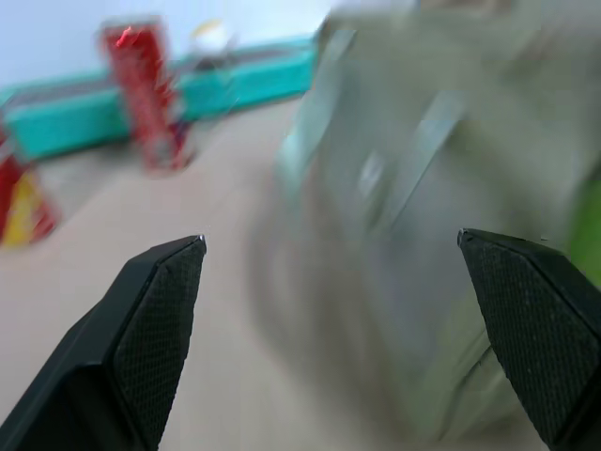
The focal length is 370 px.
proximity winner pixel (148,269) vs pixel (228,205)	pixel (148,269)
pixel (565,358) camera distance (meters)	0.063
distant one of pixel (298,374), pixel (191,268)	pixel (298,374)
